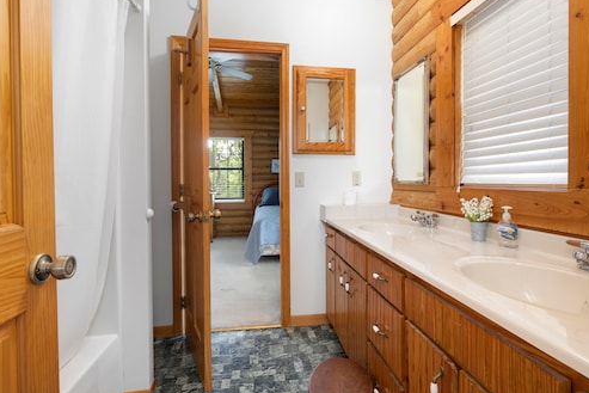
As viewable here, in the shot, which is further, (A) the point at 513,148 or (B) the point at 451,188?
(B) the point at 451,188

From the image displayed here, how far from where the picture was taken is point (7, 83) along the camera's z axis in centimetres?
58

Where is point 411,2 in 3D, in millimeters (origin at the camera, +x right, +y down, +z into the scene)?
(846, -1400, 1926)

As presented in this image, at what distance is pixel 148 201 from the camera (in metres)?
1.55

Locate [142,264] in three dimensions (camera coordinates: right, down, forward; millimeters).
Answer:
(-802, 355, 1517)

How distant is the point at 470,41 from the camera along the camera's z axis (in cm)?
149

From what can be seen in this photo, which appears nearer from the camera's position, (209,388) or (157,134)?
(209,388)

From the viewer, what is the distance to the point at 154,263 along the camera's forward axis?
2147mm

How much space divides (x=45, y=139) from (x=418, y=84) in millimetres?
2004

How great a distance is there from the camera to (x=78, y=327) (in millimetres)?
1138

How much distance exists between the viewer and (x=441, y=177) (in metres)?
1.68

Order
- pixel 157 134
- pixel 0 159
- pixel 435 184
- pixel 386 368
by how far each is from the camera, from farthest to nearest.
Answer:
pixel 157 134, pixel 435 184, pixel 386 368, pixel 0 159

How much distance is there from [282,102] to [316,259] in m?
1.29

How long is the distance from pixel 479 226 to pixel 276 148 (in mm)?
4897

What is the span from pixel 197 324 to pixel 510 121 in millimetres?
2009

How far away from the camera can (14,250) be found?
597mm

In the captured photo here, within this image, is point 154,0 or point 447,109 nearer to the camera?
point 447,109

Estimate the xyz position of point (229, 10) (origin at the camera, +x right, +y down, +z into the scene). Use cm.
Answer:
(-49, -144, 208)

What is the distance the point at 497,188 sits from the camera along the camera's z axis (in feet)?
4.32

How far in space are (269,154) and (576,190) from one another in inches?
206

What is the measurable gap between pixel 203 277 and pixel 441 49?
1911 mm

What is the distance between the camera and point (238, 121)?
18.8 feet

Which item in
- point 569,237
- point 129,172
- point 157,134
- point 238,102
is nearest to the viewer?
point 569,237
